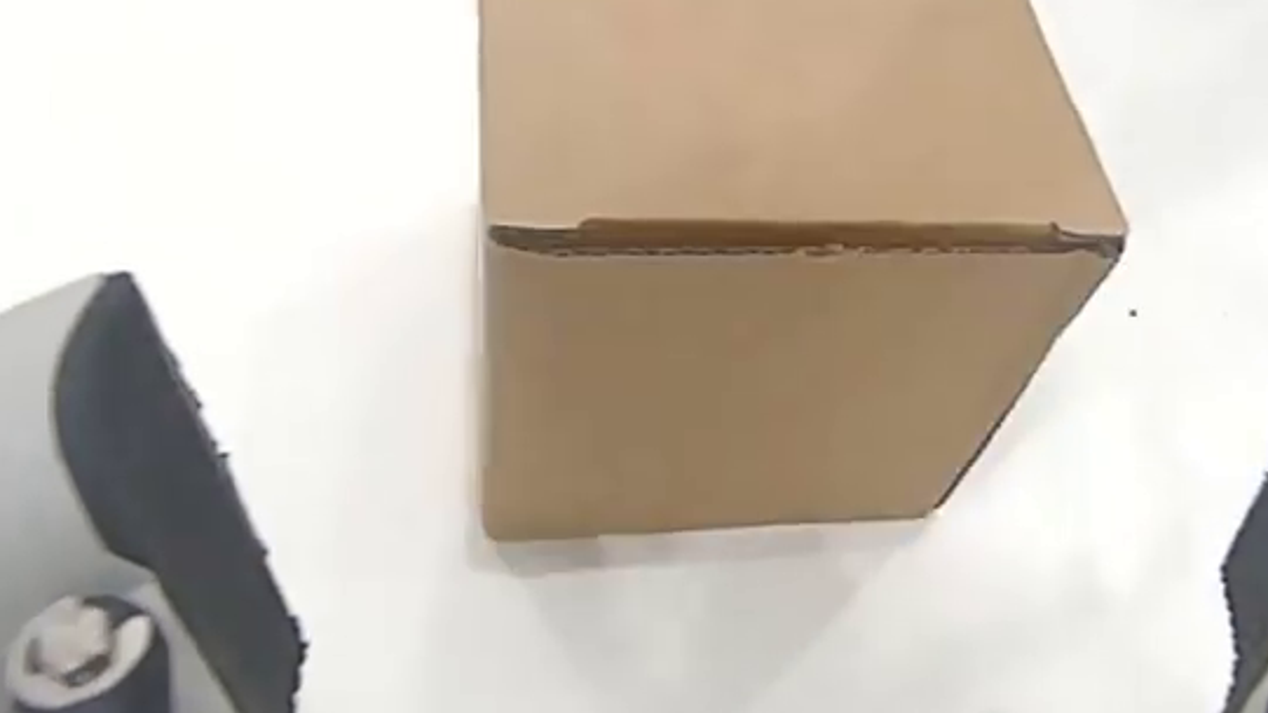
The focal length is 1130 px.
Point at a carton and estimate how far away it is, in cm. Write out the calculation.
Location: (765, 184)
Endpoints: (481, 188), (1112, 188)
Size in the image = 1112 - 481 = 631 px
Real size: about 8.2 cm
Depth = focal length * real size / size in the image = 1130 * 8.2 / 631 = 14.7 cm
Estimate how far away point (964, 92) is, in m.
0.15
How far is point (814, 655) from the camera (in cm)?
19.3
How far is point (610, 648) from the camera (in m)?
0.19
